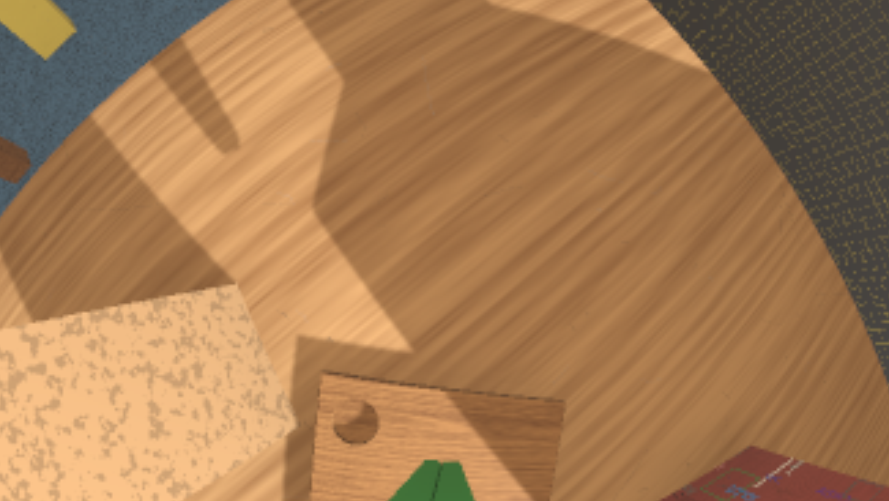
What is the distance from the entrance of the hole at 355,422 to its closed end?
5 millimetres
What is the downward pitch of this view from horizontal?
80°
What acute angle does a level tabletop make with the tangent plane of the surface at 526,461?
0°
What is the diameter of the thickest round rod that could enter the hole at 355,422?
21 millimetres
